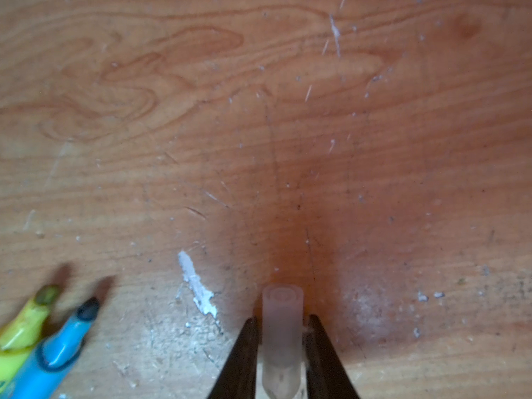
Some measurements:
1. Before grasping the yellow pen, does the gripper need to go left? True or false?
true
